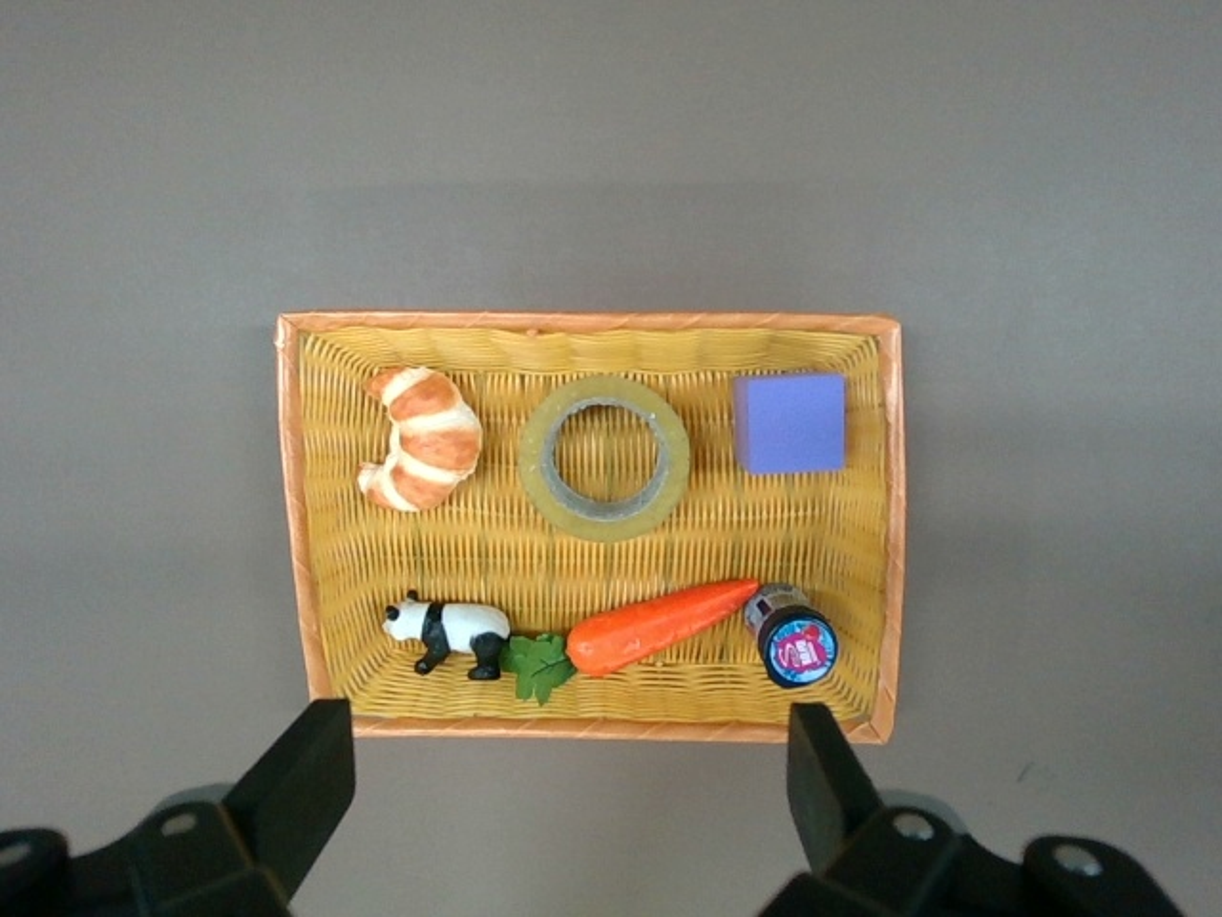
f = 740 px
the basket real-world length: 39.5 cm
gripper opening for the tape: 11.0 cm
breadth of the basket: 27.6 cm
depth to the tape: 49.0 cm
